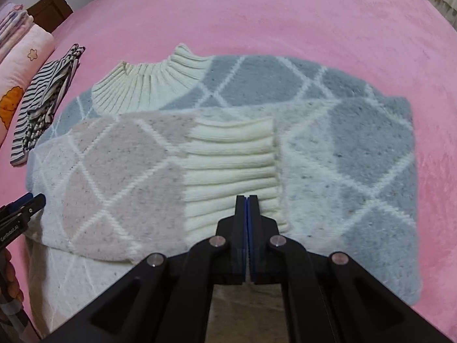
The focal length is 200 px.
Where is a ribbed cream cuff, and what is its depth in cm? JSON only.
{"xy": [231, 158], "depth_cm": 12.9}
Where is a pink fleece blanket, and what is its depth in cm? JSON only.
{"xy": [312, 2], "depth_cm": 23.0}
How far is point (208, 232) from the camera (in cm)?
10.9
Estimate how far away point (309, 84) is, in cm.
15.1
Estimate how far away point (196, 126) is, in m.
0.14
